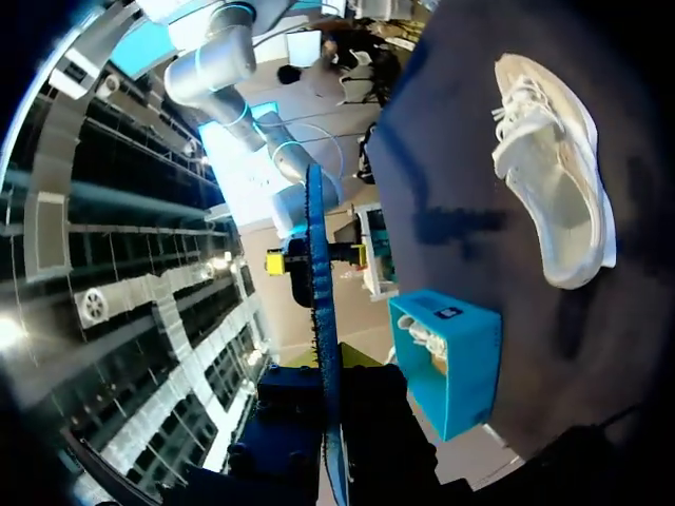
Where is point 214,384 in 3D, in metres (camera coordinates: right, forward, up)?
(-3.284, 4.722, -3.430)

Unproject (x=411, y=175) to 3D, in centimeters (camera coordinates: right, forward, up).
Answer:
(23.0, 61.0, 24.9)

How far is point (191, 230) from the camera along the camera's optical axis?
18.696ft

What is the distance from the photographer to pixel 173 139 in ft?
14.460

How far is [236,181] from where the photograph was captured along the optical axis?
169.6cm

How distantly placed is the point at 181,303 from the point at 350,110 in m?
5.630

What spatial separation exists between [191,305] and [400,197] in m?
6.143

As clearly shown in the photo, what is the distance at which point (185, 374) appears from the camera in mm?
3703

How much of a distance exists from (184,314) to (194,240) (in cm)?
225.1

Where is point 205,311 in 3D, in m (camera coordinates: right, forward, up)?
(-3.770, 5.558, -1.540)

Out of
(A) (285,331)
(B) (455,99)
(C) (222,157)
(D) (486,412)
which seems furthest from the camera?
(A) (285,331)

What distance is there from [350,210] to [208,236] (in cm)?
589.1

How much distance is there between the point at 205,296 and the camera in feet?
18.663

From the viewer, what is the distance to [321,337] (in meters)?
0.075

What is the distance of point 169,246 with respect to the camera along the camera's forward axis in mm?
4732

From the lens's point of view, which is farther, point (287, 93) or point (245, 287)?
point (245, 287)

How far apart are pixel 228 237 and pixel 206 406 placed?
5.431 metres

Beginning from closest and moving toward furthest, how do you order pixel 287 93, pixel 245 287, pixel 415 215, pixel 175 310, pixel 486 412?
pixel 486 412
pixel 415 215
pixel 287 93
pixel 175 310
pixel 245 287

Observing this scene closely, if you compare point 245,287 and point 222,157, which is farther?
point 245,287

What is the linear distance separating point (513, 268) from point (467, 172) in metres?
0.204

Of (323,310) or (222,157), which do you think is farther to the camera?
(222,157)

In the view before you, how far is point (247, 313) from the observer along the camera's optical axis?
702.6cm

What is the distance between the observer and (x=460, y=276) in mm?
476
